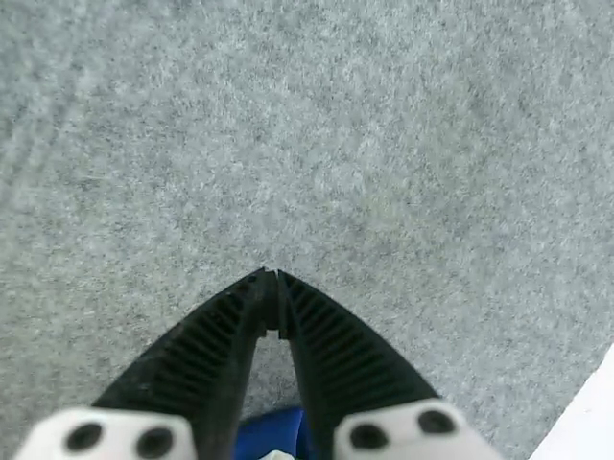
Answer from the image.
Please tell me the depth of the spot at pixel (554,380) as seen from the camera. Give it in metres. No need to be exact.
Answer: 0.28 metres
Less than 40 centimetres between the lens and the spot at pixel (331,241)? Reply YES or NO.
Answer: YES
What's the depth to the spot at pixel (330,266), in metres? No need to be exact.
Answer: 0.21 metres
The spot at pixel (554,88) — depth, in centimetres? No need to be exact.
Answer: 21 centimetres
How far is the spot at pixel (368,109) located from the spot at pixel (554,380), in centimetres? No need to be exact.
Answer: 22 centimetres
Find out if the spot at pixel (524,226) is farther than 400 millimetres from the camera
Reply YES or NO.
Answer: NO
